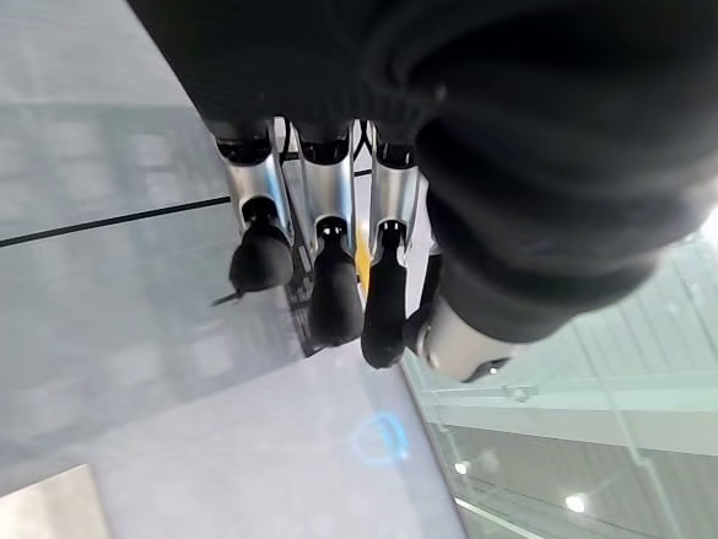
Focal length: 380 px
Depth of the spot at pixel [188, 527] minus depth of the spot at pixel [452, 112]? I'd say 26.5 centimetres.
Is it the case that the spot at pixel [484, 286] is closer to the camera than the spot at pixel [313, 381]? yes
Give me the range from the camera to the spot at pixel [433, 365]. 11.3 centimetres from the camera.
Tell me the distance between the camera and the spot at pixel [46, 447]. It's 30.5 centimetres away.
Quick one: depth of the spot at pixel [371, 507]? The camera is 37.7 centimetres from the spot at pixel [371, 507].
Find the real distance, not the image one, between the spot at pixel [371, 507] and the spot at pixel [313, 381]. Close to 14.0 centimetres.
